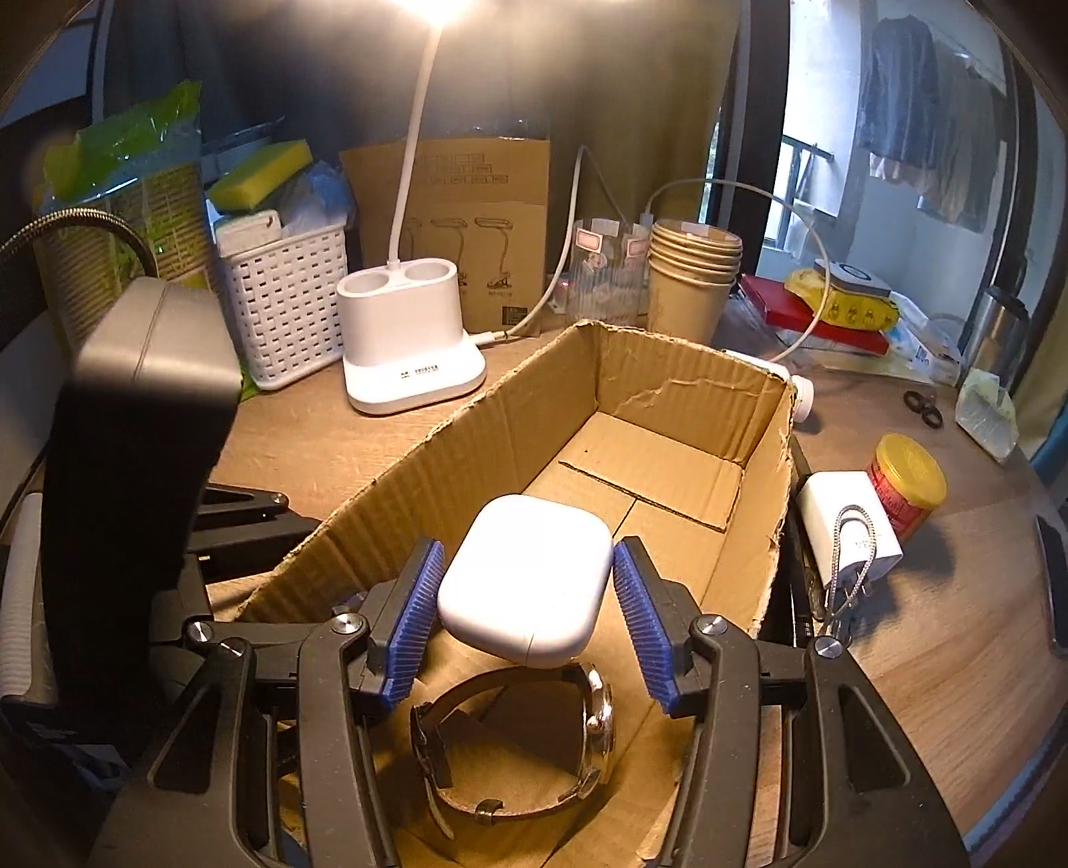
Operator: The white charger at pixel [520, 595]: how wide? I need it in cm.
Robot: 4.2cm.
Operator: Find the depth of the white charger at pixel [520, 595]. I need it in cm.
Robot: 10.1cm.
